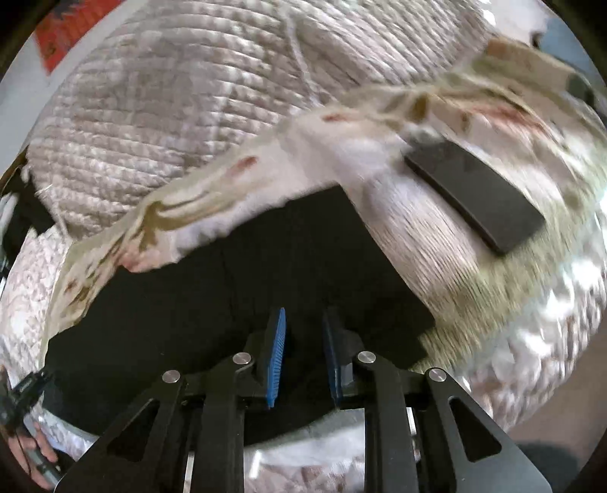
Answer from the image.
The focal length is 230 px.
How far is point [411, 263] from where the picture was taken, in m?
About 0.16 metres from the camera.
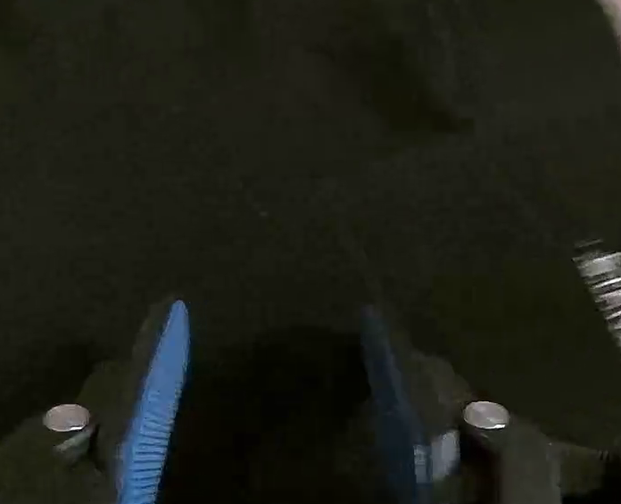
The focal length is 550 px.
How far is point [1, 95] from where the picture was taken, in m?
About 0.23 metres from the camera.
